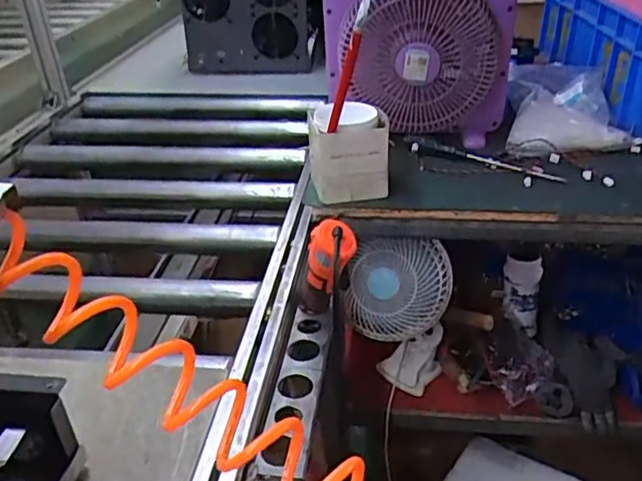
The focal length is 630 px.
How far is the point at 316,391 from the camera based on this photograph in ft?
2.268

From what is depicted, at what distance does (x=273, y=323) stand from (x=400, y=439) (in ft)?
1.929

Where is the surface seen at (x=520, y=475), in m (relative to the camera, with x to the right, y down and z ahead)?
(0.381, 0.448, 1.183)

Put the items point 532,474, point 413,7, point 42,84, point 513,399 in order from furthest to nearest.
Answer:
point 42,84, point 532,474, point 513,399, point 413,7

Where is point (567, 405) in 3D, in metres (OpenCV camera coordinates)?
(0.425, 0.285, 1.070)

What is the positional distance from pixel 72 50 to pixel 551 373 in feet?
4.803

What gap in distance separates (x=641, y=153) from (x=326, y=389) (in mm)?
673

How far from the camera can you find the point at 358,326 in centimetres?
107.6

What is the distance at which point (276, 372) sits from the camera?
698 millimetres

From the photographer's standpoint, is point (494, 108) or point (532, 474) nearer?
point (494, 108)

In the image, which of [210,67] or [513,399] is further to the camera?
[210,67]

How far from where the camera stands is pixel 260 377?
67.5 cm

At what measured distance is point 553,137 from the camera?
1.014 m

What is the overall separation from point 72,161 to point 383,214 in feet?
2.193

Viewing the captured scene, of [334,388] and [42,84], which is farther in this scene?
[42,84]

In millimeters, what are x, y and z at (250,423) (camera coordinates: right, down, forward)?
(-71, 183, 630)

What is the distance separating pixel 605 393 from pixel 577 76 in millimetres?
556

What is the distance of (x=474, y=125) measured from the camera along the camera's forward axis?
41.02 inches

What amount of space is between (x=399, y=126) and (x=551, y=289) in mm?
535

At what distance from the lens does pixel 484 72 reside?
0.986 m

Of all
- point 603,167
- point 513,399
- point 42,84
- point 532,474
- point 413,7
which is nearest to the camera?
point 413,7

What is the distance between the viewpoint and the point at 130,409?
0.658 meters

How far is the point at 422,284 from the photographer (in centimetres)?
102.1
